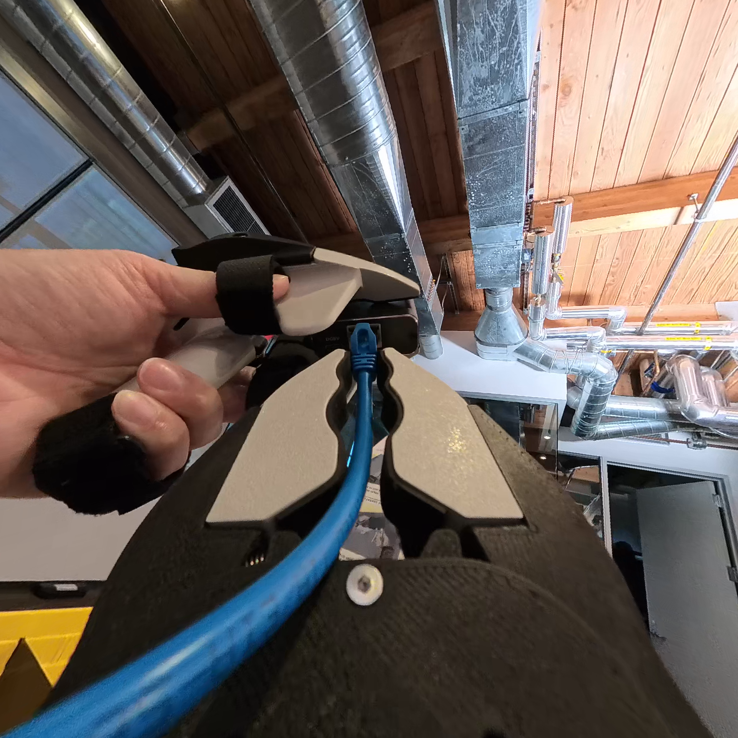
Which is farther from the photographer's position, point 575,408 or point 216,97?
point 575,408

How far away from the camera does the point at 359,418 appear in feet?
0.361

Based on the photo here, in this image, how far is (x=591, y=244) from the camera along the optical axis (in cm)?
250.0

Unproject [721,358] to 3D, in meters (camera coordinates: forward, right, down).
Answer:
(2.719, 3.094, -0.093)

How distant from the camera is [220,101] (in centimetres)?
190.6

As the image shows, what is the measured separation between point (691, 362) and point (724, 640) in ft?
7.889

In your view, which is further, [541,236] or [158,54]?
[158,54]

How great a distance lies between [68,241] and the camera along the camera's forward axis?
226.3cm

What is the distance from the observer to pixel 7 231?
6.528 ft

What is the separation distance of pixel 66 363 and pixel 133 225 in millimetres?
3360

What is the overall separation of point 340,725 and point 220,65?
317.0 centimetres

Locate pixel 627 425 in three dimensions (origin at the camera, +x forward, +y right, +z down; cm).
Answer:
(308.1, 256.8, 56.0)

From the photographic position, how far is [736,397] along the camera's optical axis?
275.6cm

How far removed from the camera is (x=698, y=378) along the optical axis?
258.8cm

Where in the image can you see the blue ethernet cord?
(359, 431)

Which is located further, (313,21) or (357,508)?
(313,21)

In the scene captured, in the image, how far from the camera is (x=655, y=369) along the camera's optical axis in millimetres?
2913

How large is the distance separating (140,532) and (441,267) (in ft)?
10.618
